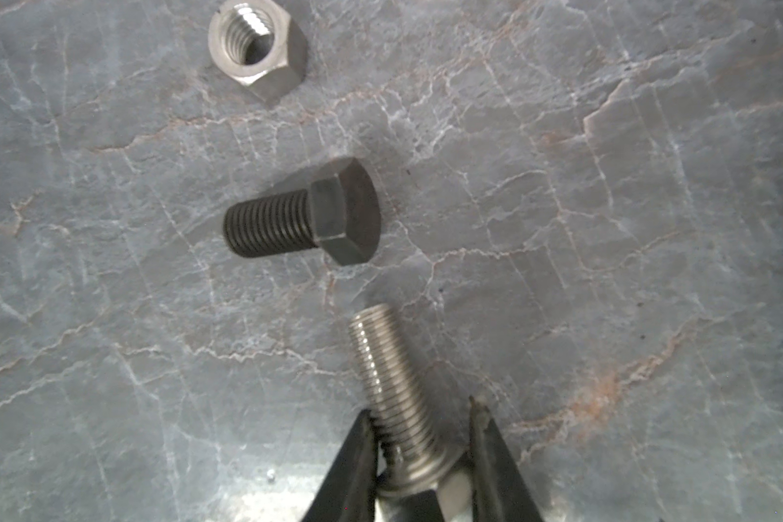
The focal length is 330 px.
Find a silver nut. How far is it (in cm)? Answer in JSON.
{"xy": [255, 37], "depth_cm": 10.1}
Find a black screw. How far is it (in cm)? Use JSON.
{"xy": [327, 215], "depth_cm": 7.9}
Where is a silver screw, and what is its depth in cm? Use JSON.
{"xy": [425, 486], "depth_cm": 7.9}
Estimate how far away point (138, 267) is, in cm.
10.8
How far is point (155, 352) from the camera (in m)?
0.107
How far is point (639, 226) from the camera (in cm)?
9.6
